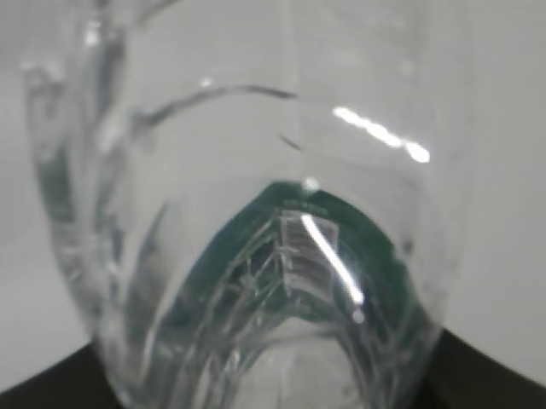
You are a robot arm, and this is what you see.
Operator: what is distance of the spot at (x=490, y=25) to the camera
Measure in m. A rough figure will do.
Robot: Approximately 0.37 m.
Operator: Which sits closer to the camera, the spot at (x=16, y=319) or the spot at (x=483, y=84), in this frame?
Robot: That's the spot at (x=16, y=319).
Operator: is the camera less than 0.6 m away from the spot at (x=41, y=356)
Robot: Yes
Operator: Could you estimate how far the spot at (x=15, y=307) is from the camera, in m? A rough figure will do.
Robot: I'd say 0.27 m.
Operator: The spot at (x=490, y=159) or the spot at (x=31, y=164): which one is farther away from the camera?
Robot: The spot at (x=490, y=159) is more distant.
